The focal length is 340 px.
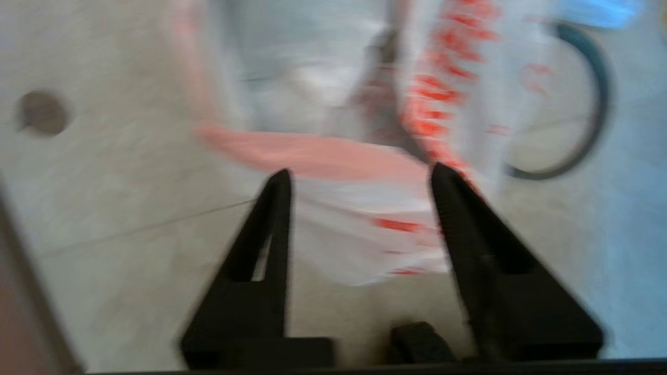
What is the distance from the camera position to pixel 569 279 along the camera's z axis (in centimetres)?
64.4

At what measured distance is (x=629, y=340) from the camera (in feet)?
2.28

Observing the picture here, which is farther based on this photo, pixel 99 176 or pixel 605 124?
pixel 605 124

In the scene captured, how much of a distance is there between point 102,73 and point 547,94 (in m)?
0.69

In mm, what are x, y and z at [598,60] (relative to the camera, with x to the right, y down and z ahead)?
(457, -225, 578)

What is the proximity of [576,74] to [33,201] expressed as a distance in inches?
34.18

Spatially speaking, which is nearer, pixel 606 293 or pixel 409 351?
pixel 409 351

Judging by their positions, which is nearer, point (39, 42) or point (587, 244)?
point (39, 42)

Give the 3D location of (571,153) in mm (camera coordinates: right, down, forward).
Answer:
(430, -68, 605)

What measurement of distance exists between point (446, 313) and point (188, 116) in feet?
1.76

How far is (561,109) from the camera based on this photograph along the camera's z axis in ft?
1.94

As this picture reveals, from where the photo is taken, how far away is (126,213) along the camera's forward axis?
19.19 inches

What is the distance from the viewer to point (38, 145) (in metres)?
0.46

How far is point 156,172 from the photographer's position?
19.13 inches

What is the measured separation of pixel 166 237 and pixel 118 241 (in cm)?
6.6

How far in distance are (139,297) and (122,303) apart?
25 millimetres

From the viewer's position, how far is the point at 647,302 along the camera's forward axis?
2.257 feet

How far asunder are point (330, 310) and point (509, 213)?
0.36 m

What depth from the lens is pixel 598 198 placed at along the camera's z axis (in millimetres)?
632

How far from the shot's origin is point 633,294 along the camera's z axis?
678mm

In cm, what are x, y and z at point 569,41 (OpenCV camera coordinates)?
(39.9, -25.1, 56.8)
